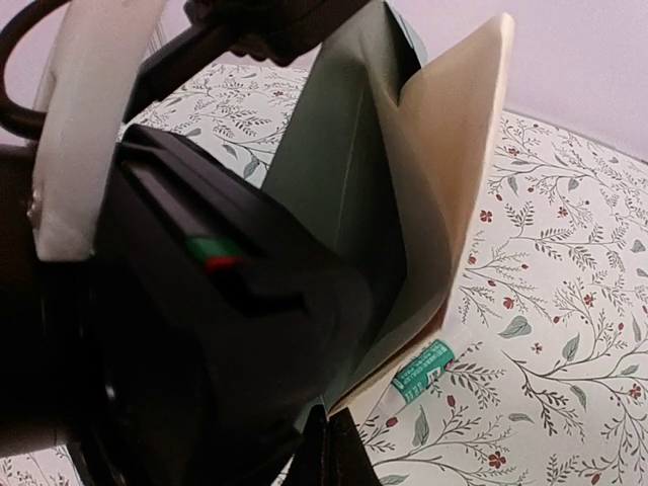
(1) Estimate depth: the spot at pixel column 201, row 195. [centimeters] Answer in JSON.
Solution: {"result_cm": 4.2}
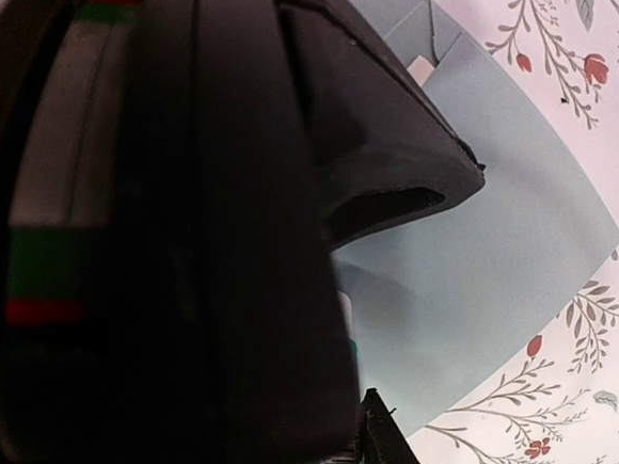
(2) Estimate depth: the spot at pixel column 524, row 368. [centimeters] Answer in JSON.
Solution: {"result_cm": 11.6}
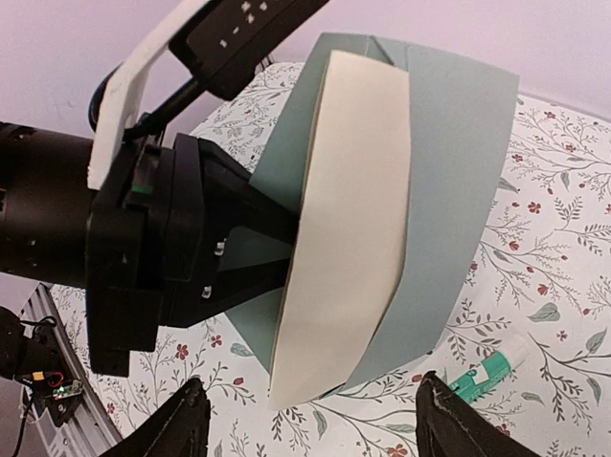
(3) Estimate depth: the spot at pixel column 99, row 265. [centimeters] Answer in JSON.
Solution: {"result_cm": 6.6}
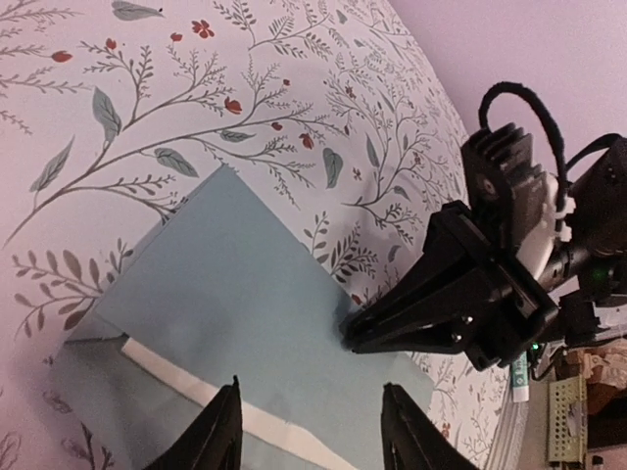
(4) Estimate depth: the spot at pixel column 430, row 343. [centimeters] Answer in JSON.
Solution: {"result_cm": 18.4}
